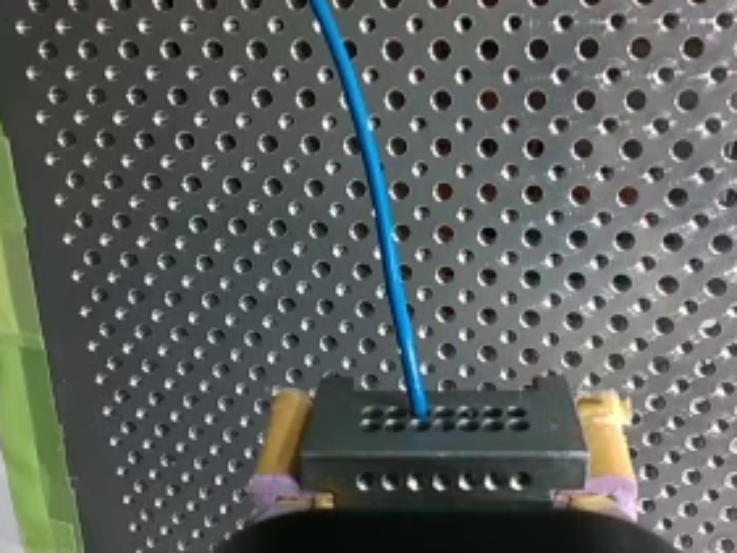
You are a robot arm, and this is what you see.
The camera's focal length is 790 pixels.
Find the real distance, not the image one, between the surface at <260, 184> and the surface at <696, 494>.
0.259 metres or so.
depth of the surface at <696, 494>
Close to 0.375 metres.
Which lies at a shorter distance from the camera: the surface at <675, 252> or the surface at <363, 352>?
The surface at <675, 252> is nearer the lens.
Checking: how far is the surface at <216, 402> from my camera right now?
The camera is 0.428 metres from the surface at <216, 402>.
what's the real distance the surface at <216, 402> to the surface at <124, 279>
0.079 metres
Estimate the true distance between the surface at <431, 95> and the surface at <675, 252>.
That's roughly 0.125 metres.
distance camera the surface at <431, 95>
Roughly 0.337 metres from the viewpoint.
